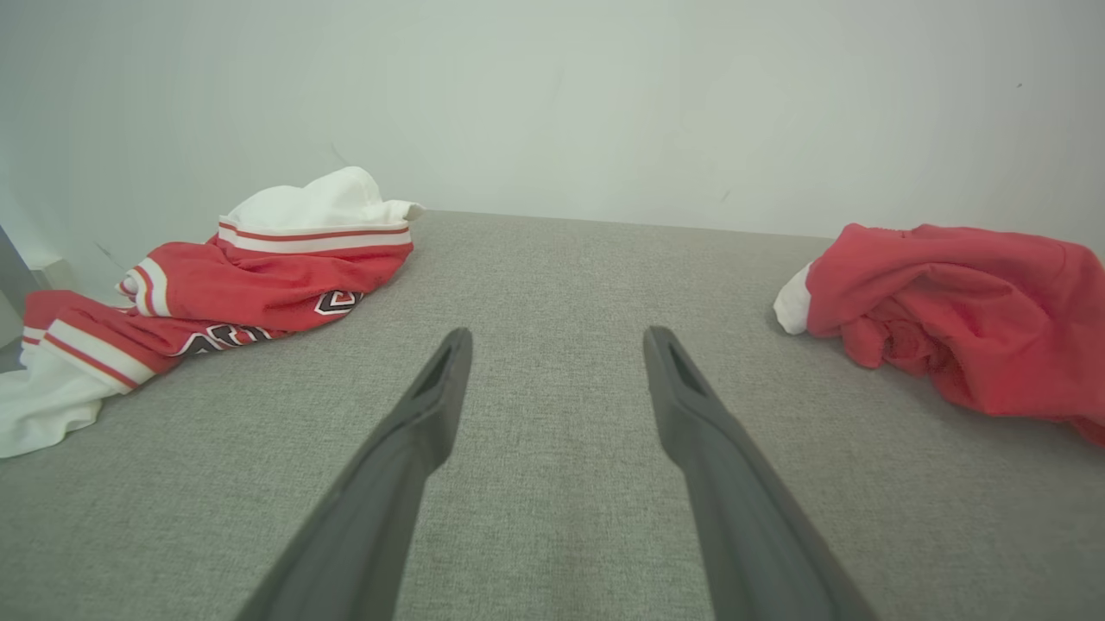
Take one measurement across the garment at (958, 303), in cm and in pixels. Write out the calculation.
Real span ≈ 10.1 cm
Endpoints: (935, 386), (979, 229)
Span in the image = sqrt((979 - 935)^2 + (386 - 229)^2) = 163 px
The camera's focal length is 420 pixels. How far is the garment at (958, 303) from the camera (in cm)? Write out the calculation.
Depth = focal length * real span / span in the image = 420 * 10.1 / 163 = 26.0 cm
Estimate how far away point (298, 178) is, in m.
0.666
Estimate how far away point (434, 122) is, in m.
0.619
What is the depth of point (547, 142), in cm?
63.1
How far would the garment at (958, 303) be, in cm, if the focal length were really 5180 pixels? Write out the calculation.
Depth = focal length * real span / span in the image = 5180 * 10.1 / 163 = 321.0 cm
